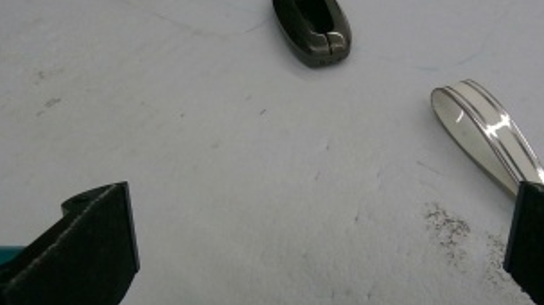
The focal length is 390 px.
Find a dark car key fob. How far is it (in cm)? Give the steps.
Pixel: (313, 24)
Edges: (281, 22), (334, 0)
Size in pixels = √((334 − 281)² + (22 − 0)²) = 57 px
Physical size ≈ 3.6 cm
Depth = focal length × physical size / size in pixels = 390 × 3.6 / 57 = 24.6 cm
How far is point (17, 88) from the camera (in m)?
0.239
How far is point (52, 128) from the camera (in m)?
0.214
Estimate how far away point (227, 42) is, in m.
0.252
